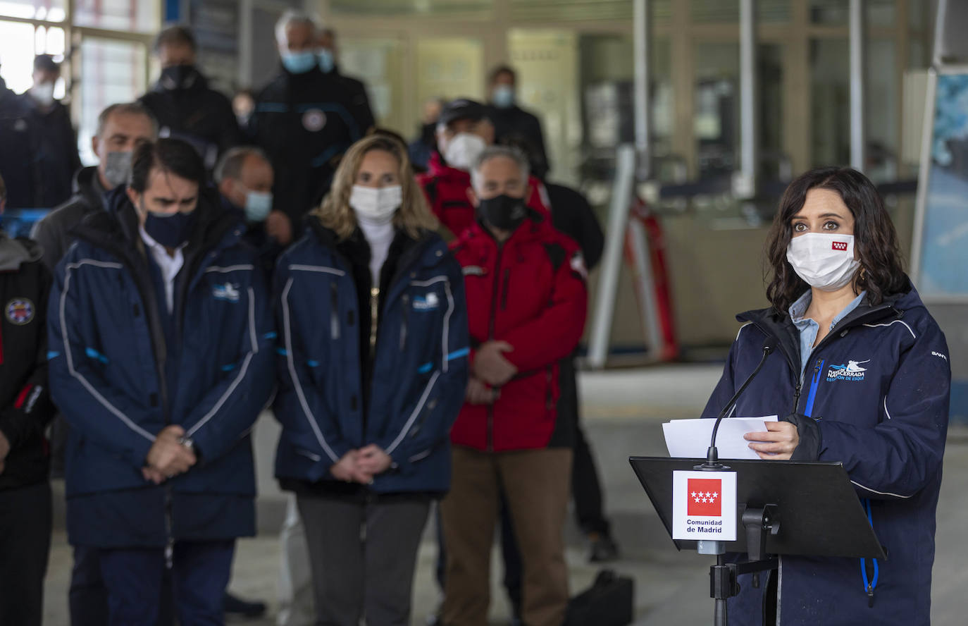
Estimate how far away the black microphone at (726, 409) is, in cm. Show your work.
Opposite edges: (768, 338), (709, 469)
Actual size parallel to the image plane ≈ 24.3 cm
Size in the image = √((768 − 709)² + (469 − 338)²) = 144 px
Focal length ≈ 2510 px
Distance from the camera = focal length × actual size / size in the image = 2510 × 24.3 / 144 = 423.6 cm
